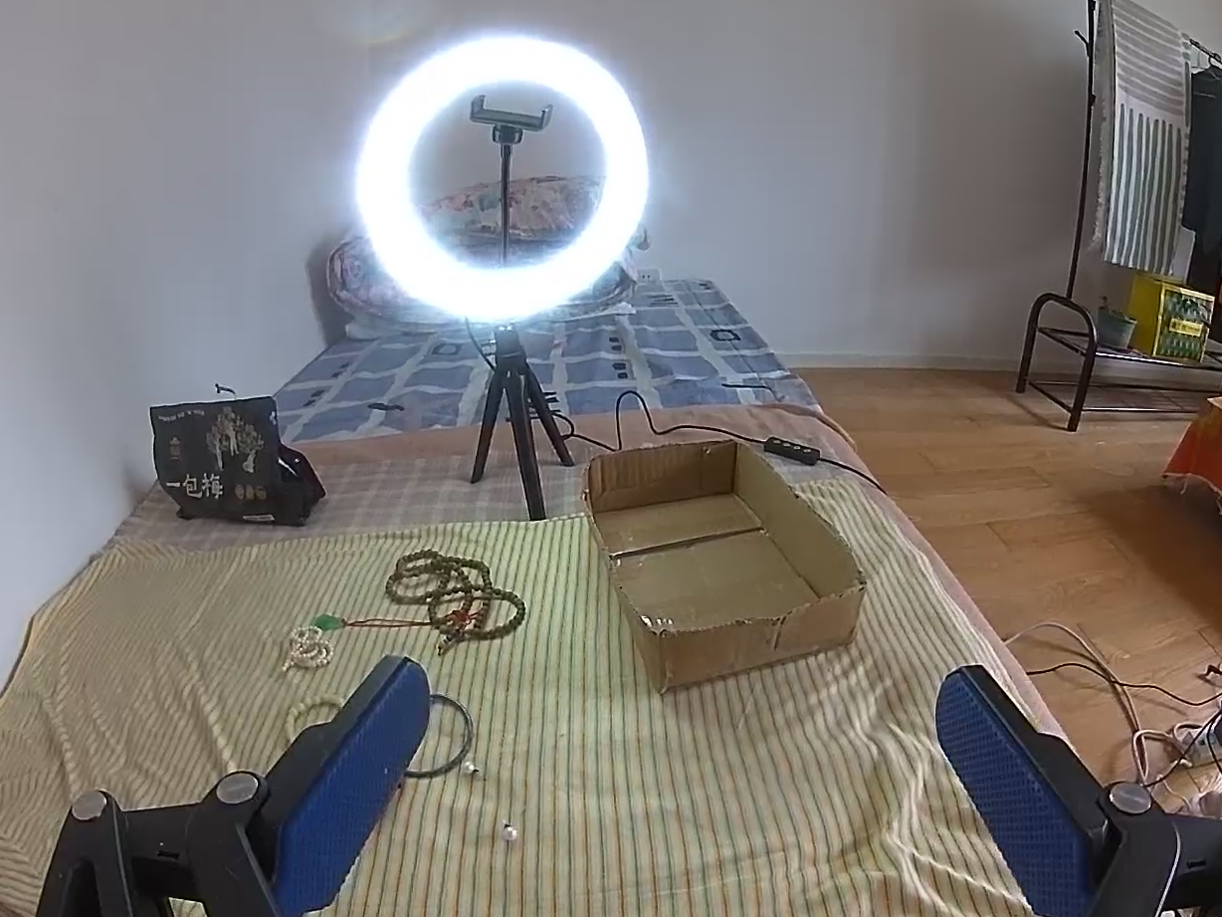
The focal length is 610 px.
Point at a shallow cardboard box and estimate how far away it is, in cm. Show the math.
Location: (730, 573)
Opposite edges: (613, 578), (827, 523)
Apparent size = √((827 - 613)² + (578 - 523)²) = 221 px
Real size ≈ 18.8 cm
Depth = focal length × real size / apparent size = 610 × 18.8 / 221 = 51.9 cm
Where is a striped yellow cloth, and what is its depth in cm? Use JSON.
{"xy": [752, 875], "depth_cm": 29.4}
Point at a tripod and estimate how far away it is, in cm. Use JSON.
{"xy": [514, 380], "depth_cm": 60.1}
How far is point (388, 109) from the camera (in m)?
0.406
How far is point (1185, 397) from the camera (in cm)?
200.0
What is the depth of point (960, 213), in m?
1.810
